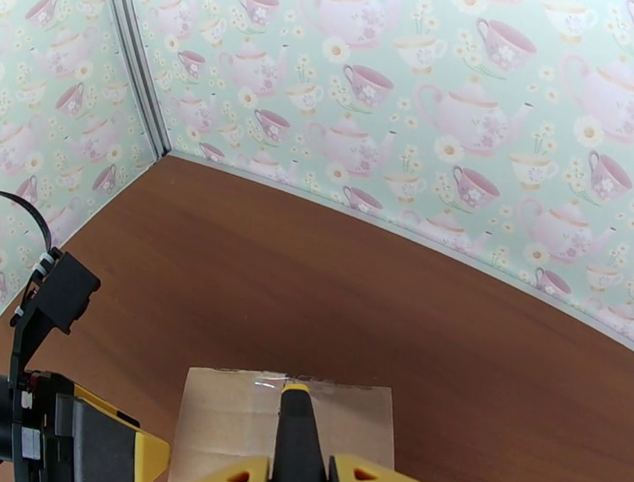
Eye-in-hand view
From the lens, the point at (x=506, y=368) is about 15in away.
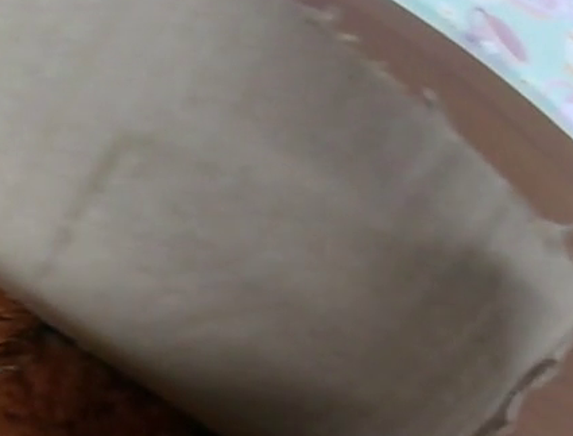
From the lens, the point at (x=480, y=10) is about 16in away.
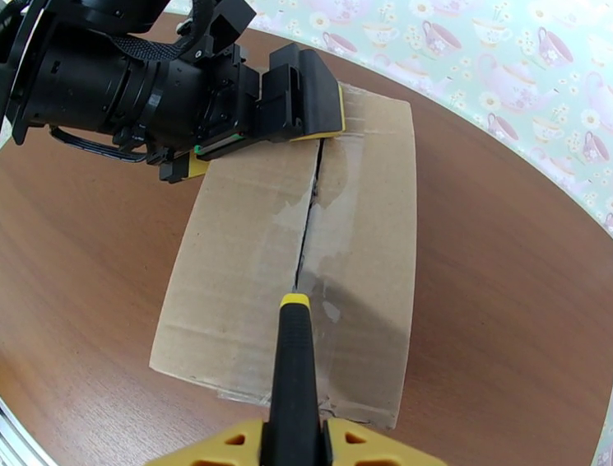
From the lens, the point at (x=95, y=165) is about 15in away.
